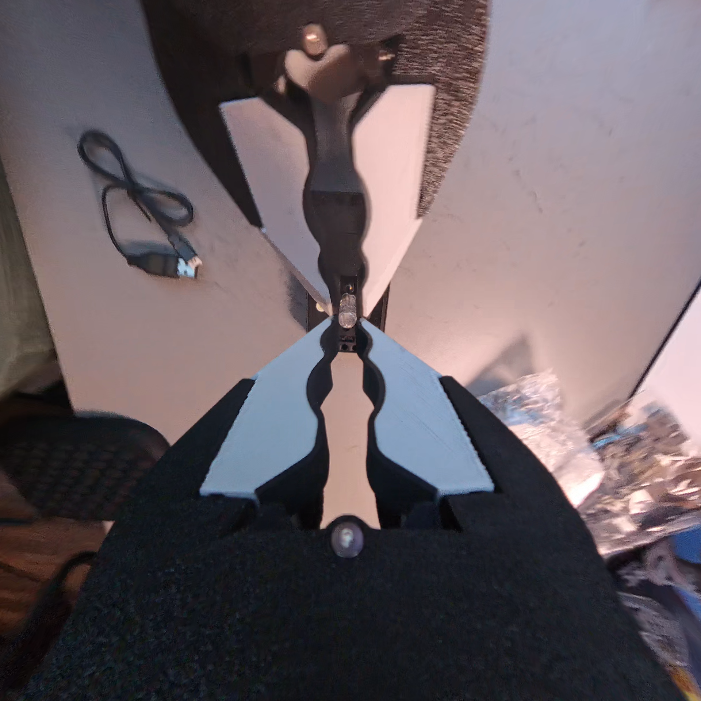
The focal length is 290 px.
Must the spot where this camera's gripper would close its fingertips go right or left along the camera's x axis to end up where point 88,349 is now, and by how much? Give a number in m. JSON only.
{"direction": "left", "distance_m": 0.224}

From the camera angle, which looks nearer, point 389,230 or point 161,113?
point 389,230

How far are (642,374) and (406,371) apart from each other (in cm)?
26.2

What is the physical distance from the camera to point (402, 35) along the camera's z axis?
3.15 inches

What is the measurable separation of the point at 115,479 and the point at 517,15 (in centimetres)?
46.1

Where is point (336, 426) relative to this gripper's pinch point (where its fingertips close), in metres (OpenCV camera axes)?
(-0.014, 0.085, 0.123)

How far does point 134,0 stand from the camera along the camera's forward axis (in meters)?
0.162

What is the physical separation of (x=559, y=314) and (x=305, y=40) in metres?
0.230

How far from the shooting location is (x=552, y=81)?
6.62 inches

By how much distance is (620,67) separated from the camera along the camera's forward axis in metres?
0.164

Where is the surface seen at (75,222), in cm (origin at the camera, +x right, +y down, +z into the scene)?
(-19.6, -9.2, 21.0)

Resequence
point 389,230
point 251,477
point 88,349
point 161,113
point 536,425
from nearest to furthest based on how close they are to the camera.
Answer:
point 251,477 → point 389,230 → point 161,113 → point 536,425 → point 88,349

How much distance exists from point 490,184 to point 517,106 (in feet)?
0.133

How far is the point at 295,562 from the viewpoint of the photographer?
0.160ft

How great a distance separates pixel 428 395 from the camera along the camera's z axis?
8.9 cm

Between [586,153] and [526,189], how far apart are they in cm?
3.7

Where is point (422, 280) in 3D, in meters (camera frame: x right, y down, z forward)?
(0.053, -0.052, 0.217)

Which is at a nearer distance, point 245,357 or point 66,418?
point 245,357

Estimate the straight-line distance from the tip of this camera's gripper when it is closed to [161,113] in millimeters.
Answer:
179

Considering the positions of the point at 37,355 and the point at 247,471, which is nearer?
the point at 247,471

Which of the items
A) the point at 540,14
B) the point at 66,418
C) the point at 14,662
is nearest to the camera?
the point at 540,14

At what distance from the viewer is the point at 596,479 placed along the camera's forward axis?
0.244 m

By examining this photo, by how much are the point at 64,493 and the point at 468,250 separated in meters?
0.443

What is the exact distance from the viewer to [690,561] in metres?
0.291

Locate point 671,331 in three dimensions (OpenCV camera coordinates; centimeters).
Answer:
(24.6, -1.4, 22.5)

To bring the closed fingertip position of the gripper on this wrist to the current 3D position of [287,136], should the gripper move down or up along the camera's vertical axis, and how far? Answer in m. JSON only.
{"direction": "up", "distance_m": 0.056}

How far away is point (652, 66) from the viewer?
0.163 metres
